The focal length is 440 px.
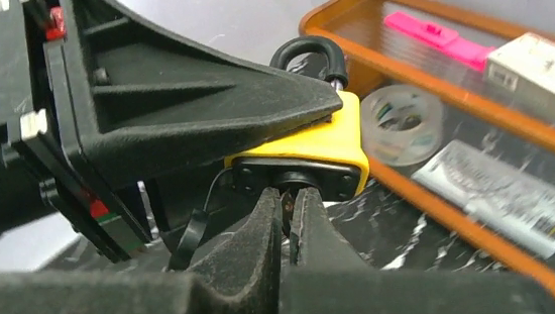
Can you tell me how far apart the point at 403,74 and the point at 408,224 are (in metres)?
0.178

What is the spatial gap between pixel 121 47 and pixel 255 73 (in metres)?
0.050

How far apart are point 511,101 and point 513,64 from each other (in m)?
0.035

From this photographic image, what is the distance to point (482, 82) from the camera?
0.418 metres

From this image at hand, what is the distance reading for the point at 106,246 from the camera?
15.5 cm

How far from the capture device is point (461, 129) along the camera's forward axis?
0.573 metres

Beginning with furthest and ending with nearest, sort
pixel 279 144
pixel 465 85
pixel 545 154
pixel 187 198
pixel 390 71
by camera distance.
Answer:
pixel 545 154, pixel 390 71, pixel 465 85, pixel 187 198, pixel 279 144

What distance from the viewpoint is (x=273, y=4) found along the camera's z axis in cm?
78.8

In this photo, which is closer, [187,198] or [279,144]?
[279,144]

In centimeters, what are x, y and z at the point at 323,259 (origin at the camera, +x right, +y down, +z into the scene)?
(0.9, 1.9, 8.3)

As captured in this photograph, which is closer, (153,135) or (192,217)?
(153,135)

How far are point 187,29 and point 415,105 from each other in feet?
1.203

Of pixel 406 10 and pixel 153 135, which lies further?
pixel 406 10

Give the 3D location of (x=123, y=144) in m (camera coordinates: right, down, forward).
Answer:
(-0.042, -0.003, 0.124)

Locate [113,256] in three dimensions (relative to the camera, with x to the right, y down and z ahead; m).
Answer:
(-0.058, 0.036, 0.162)

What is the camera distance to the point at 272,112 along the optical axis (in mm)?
145

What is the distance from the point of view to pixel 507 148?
53.6cm

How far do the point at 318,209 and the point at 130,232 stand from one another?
72 millimetres

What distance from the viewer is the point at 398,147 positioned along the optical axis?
0.542 m

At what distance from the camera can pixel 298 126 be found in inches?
5.80

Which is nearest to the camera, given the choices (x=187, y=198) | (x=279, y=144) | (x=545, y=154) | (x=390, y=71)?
(x=279, y=144)

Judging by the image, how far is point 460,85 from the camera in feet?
1.403
